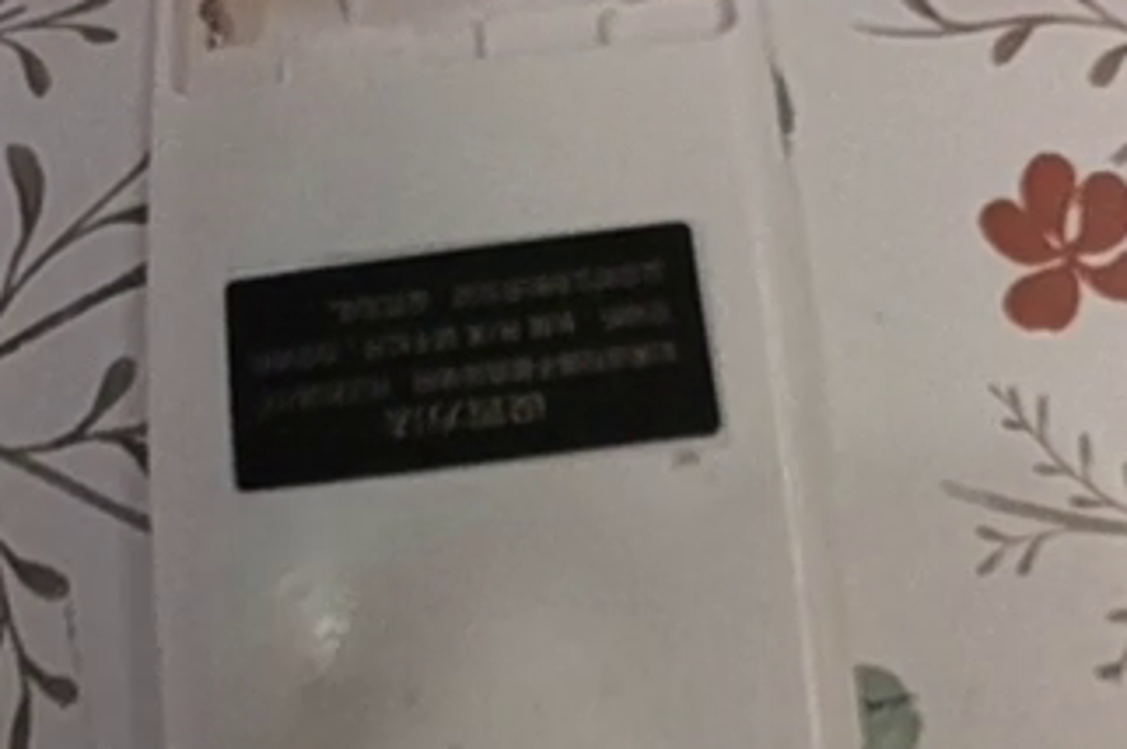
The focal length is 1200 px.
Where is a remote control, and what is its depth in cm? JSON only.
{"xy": [498, 663], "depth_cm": 8.5}
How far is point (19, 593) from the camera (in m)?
0.104
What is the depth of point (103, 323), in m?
0.109
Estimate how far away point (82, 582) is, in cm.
10.4
